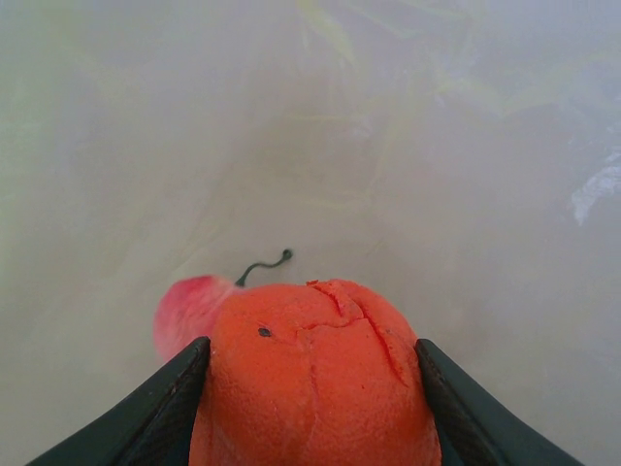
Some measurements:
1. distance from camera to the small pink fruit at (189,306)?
12.8 cm
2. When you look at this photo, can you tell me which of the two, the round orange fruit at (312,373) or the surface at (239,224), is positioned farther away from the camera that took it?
the surface at (239,224)
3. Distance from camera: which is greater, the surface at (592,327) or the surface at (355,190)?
the surface at (355,190)
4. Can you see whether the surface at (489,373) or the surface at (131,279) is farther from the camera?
the surface at (131,279)
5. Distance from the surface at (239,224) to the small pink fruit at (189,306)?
6.4 cm
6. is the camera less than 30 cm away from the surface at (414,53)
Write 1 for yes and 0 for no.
1
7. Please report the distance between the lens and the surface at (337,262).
17.1 cm
